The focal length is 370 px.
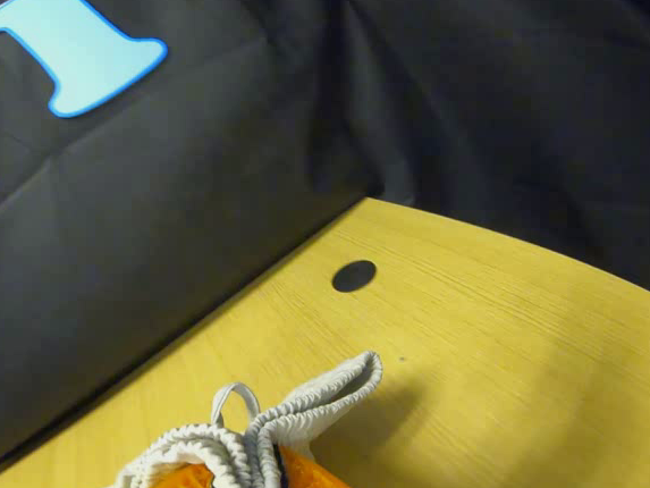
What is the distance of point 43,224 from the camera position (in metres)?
0.33

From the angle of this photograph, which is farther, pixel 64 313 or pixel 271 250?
pixel 271 250

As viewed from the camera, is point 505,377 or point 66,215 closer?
point 505,377

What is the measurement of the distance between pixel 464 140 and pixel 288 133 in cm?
27.6

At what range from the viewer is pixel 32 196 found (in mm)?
318

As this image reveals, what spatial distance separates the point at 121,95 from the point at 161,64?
0.07 m

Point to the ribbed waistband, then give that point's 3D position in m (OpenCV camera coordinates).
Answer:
(252,451), at (-0.023, 0.083, 0.108)

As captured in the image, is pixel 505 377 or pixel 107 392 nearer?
pixel 505 377

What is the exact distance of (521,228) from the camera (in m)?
0.57

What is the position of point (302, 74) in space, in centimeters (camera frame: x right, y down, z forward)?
(-1.7, -27.3, 46.3)

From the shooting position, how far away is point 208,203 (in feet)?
1.48

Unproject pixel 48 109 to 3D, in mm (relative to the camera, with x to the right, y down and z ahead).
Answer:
(-296, -196, 300)

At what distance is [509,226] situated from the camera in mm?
583

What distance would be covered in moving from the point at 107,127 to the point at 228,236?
0.756 ft

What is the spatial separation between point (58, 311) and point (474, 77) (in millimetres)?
680

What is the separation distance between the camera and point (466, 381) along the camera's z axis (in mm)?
237

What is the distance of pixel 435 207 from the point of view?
0.63 meters

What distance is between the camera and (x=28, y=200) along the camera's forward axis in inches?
12.44
